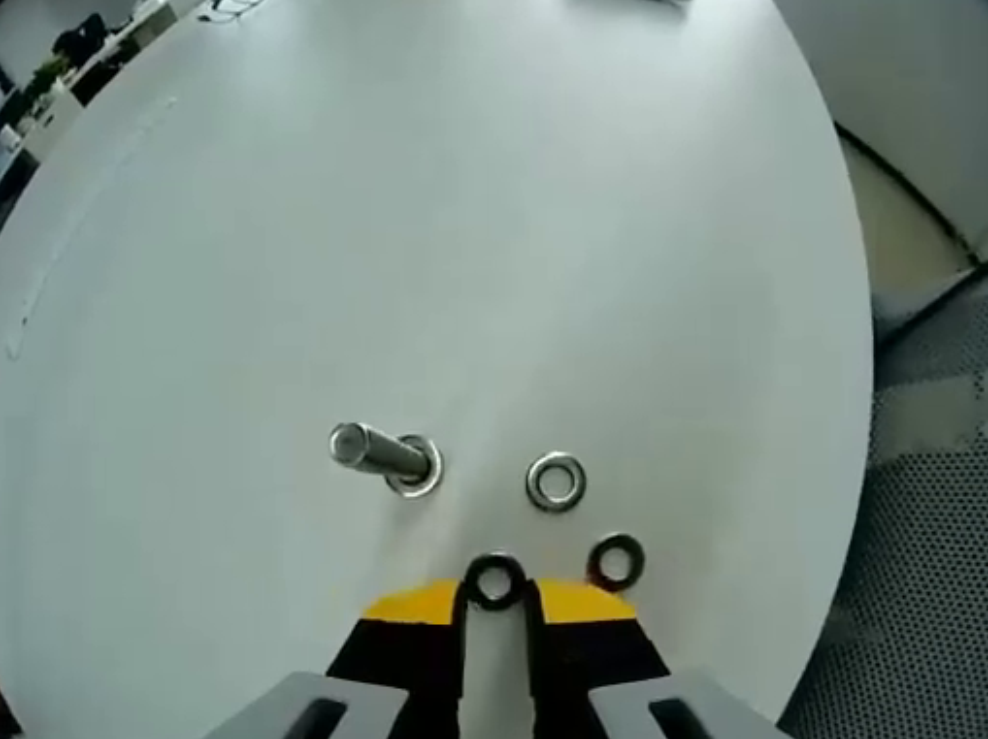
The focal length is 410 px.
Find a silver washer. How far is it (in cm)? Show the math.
Location: (556, 460)
Edges: (556, 452), (556, 513)
Size in pixels = 513 − 452 = 61 px
Actual size ≈ 2.0 cm
Distance from the camera = focal length × actual size ÷ size in pixels = 410 × 2.0 ÷ 61 = 13.4 cm
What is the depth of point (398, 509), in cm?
13.3
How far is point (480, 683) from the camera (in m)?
0.117
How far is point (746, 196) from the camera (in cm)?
15.9
